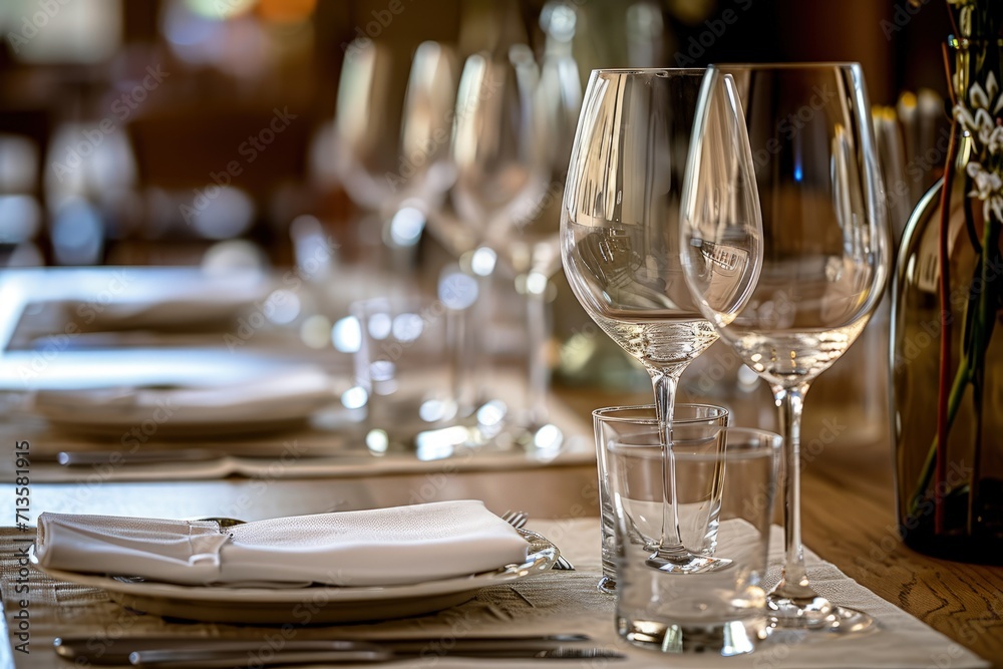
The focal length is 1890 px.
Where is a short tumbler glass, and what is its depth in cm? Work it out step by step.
Pixel: (737, 538)
Edge pixels: (689, 652), (699, 423)
Size in the image = √((699 - 689)² + (652 - 423)²) = 229 px
Actual size ≈ 9.1 cm
Depth = focal length · actual size / size in the image = 1890 · 9.1 / 229 = 75.1 cm
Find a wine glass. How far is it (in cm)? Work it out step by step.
Pixel: (796, 260)
Edge pixels: (788, 67), (800, 625)
Size in the image = √((800 - 788)² + (625 - 67)²) = 558 px
Actual size ≈ 24.0 cm
Depth = focal length · actual size / size in the image = 1890 · 24.0 / 558 = 81.3 cm
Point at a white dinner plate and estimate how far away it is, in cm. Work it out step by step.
Pixel: (309, 598)
Edge pixels: (40, 570), (554, 562)
Size in the image = √((554 - 40)² + (570 - 562)²) = 514 px
Actual size ≈ 21.3 cm
Depth = focal length · actual size / size in the image = 1890 · 21.3 / 514 = 78.3 cm
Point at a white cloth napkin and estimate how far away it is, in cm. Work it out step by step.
Pixel: (288, 548)
Edge pixels: (35, 548), (525, 544)
Size in the image = √((525 - 35)² + (548 - 544)²) = 490 px
Actual size ≈ 20.5 cm
Depth = focal length · actual size / size in the image = 1890 · 20.5 / 490 = 79.1 cm
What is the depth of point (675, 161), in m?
0.851
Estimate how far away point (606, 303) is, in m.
0.857
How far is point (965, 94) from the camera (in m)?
0.897
